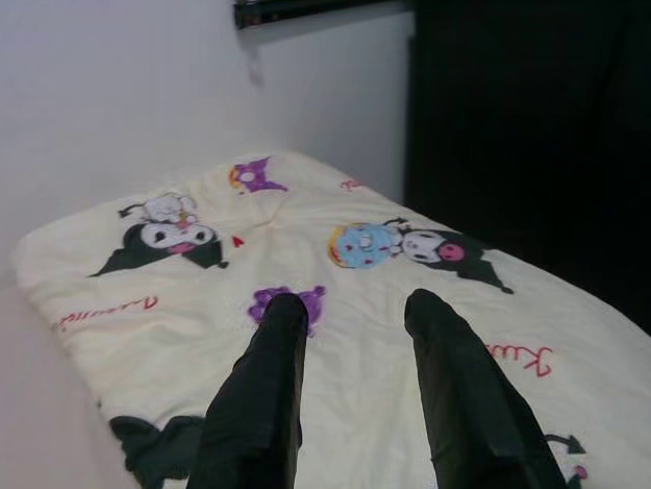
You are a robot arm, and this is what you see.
Tell me if the quilt near (x=199, y=300) is nearer to the camera than 100 cm.
A: No
B: Yes
B
Tell me if point (x=104, y=285) is nearer to the camera than 30 cm.
A: No
B: Yes
A
Tell me if point (x=164, y=95) is nearer to the camera than 200 cm.
A: Yes
B: No
A
Tell me if point (x=572, y=42) is nearer to the camera than 40 cm.
A: Yes
B: No
B
Tell me if point (x=607, y=417) is nearer to the camera than 20 cm.
A: No
B: Yes
A
